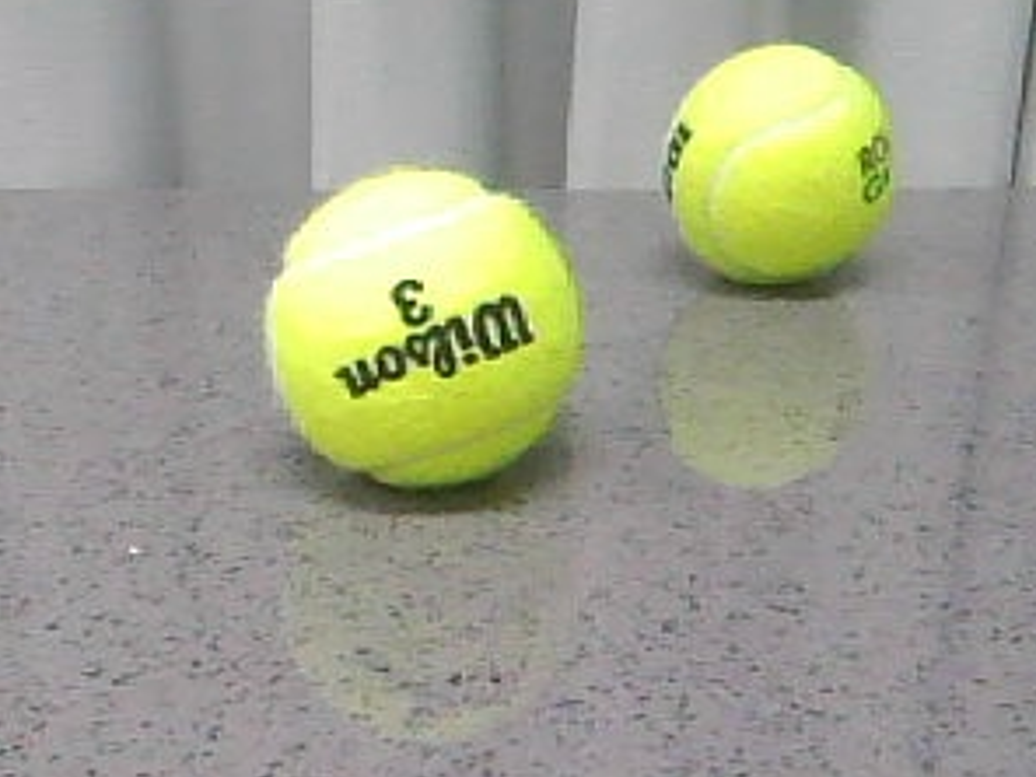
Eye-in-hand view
Width-wise, the yellow-green tennis ball at [425, 313] comes in at 6.9 centimeters.
